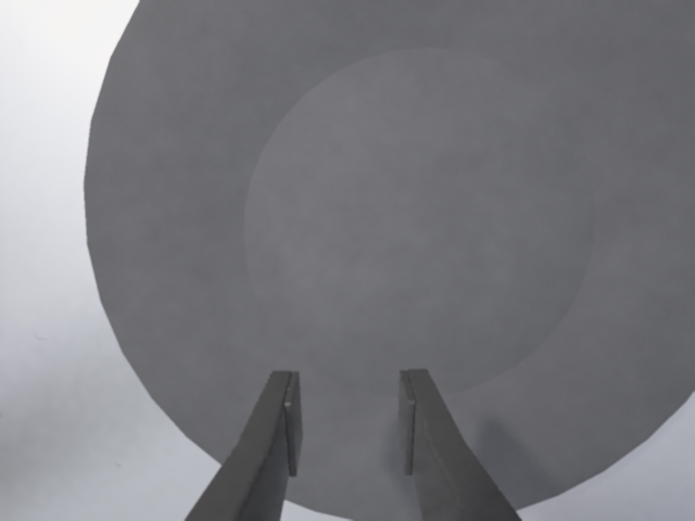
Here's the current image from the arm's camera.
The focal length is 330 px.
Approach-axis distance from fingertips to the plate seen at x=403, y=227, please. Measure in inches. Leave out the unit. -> 2
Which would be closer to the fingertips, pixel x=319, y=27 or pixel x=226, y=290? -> pixel x=226, y=290
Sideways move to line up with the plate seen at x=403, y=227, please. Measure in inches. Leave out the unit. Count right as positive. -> +1
